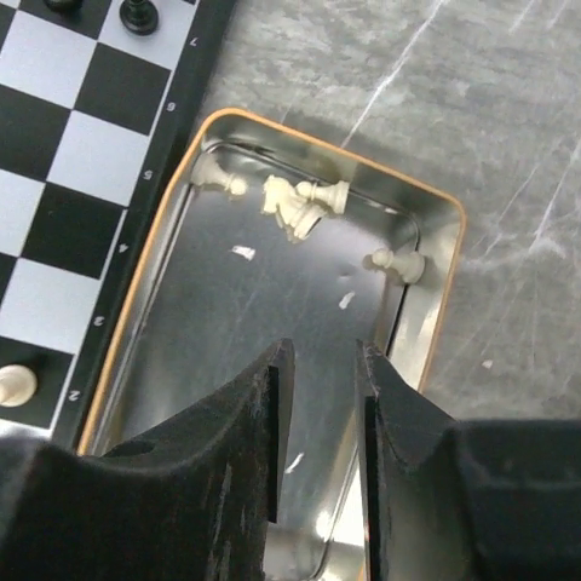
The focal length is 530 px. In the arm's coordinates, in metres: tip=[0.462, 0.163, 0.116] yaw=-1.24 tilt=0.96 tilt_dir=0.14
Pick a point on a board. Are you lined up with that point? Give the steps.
Board: pixel (7, 111)
Spot straight below the gripper: (273, 341)
Offset right in the image ~ -0.111 m
Offset up in the image ~ 0.093 m
Image right, in the arm's axes = (cos(yaw), sin(yaw)) = (cos(-1.24), sin(-1.24)) = (0.325, -0.946)
Image up, in the arm's axes = (-sin(yaw), cos(yaw)) = (0.946, 0.325)
Move = offset right * image right + offset up * image up = -0.111 * (0.325, -0.946) + 0.093 * (0.946, 0.325) = (0.052, 0.135) m
New position = tip + move = (0.462, 0.163) + (0.052, 0.135) = (0.514, 0.298) m
Length of the move = sqrt(0.052**2 + 0.135**2) = 0.145 m
Lined up (within 0.02 m)? 0.145 >= 0.02, so no
